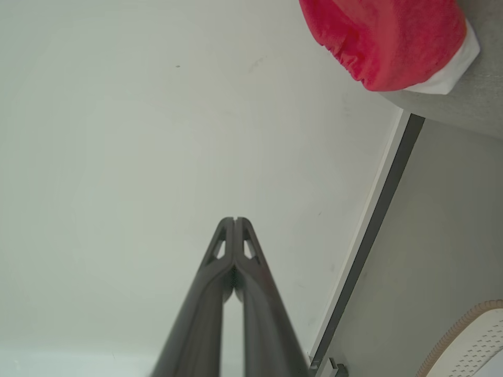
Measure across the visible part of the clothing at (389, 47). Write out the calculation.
Physical size ≈ 11.7 cm
Edge pixels: (325, 47), (479, 47)
Size in pixels = 479 − 325 = 154 px
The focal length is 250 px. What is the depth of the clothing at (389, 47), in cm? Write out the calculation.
Depth = focal length × physical size ÷ size in pixels = 250 × 11.7 ÷ 154 = 19.0 cm
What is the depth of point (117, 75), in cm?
53.8
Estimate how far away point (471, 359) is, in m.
0.362
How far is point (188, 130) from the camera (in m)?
0.599
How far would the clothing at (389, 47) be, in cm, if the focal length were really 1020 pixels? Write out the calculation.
Depth = focal length × physical size ÷ size in pixels = 1020 × 11.7 ÷ 154 = 77.5 cm
